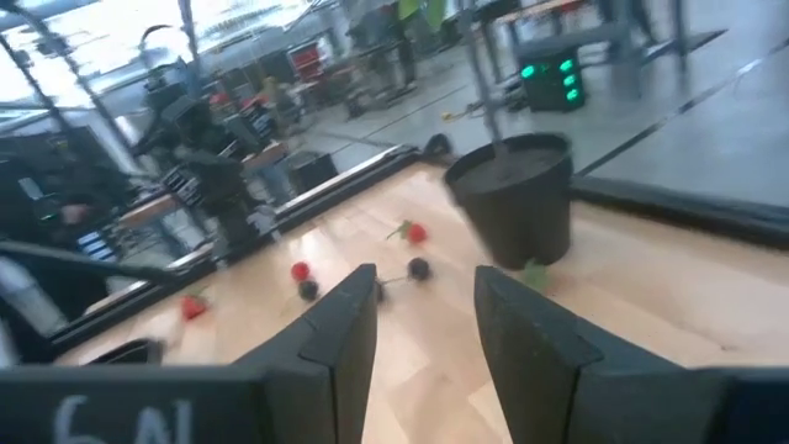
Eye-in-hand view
Q1. do i go right to grab the black pot near 515,204?
A1. yes

Q2. Along the gripper's pointing direction, would the black pot near 515,204 lie beyond a 12 cm advance?
A2. yes

